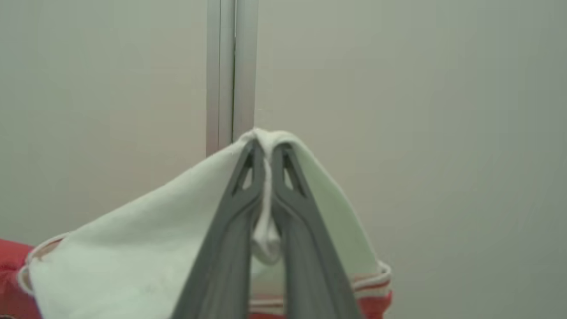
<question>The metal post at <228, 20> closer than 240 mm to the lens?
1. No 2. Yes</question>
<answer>1</answer>
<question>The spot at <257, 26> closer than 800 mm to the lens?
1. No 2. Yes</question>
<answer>2</answer>
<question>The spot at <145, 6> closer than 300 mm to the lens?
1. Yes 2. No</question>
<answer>2</answer>
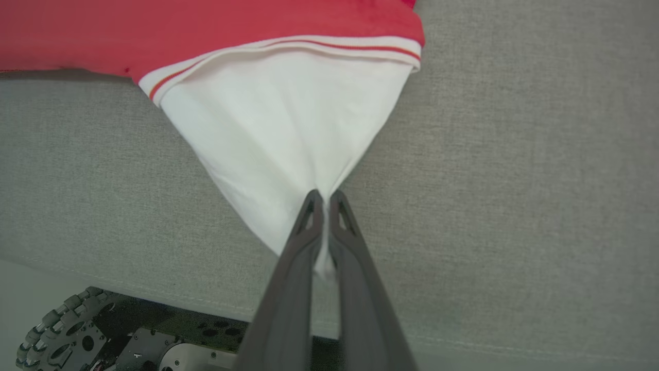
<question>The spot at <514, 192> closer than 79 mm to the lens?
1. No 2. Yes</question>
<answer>1</answer>
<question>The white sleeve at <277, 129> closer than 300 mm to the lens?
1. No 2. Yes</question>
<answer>2</answer>
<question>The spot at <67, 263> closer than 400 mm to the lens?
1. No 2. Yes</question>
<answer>2</answer>
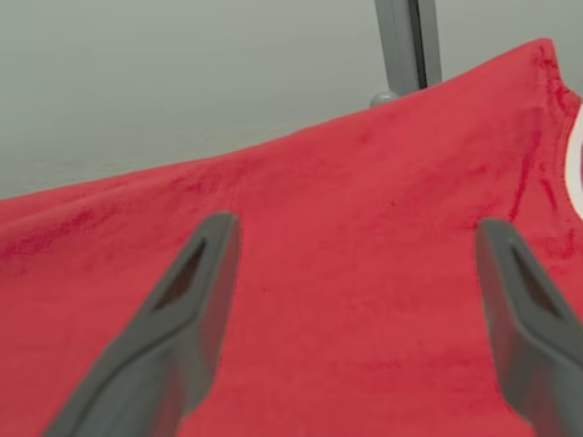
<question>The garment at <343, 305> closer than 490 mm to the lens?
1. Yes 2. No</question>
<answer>1</answer>
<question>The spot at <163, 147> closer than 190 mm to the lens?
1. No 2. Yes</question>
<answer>1</answer>
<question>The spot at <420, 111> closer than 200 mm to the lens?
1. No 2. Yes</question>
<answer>1</answer>
